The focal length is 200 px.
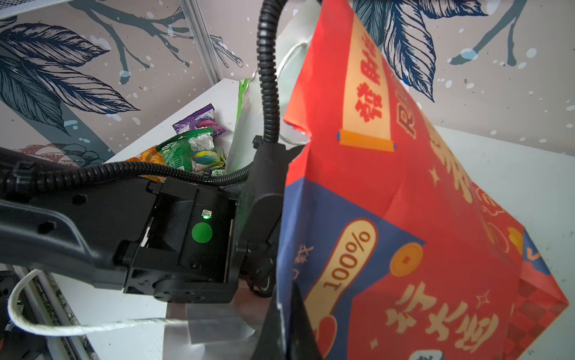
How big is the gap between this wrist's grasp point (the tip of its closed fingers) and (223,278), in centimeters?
7.4

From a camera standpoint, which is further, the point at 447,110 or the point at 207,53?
the point at 207,53

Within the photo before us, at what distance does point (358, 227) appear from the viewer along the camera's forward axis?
85 mm

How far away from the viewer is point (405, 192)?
0.09 metres

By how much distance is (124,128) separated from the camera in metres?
0.66

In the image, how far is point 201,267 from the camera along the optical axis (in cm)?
13.9

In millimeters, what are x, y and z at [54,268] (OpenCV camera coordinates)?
(-133, 49, 115)

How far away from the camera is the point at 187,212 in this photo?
0.15 meters

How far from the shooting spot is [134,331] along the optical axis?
0.993 feet

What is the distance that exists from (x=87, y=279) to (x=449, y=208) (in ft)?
0.68

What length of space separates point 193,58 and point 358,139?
88.5 cm

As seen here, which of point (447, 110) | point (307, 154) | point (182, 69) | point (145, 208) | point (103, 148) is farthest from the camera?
point (182, 69)

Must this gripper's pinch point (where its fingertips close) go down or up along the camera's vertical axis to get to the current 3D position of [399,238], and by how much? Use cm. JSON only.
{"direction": "up", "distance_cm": 2.4}

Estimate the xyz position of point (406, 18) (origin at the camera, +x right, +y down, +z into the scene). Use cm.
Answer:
(25.4, -31.4, 42.6)

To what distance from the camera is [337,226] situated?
0.272 feet

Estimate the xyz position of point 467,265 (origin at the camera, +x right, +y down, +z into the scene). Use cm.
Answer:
(9.6, 4.4, 10.7)

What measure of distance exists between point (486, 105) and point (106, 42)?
0.96 metres

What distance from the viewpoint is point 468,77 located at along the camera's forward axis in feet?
1.41

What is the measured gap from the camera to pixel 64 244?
0.361ft

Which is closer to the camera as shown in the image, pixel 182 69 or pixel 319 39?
pixel 319 39

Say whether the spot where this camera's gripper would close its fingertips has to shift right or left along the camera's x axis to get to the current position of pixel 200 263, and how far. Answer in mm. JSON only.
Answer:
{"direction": "left", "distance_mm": 59}

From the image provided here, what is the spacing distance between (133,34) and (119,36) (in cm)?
3.8

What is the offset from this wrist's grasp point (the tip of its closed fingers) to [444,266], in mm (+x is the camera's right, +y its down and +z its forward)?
(81, -8, 8)

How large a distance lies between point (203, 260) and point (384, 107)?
0.468ft

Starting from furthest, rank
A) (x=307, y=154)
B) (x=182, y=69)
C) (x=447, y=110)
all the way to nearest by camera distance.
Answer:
(x=182, y=69), (x=447, y=110), (x=307, y=154)

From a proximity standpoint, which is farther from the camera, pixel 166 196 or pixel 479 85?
pixel 479 85

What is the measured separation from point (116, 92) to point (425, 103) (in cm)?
87.3
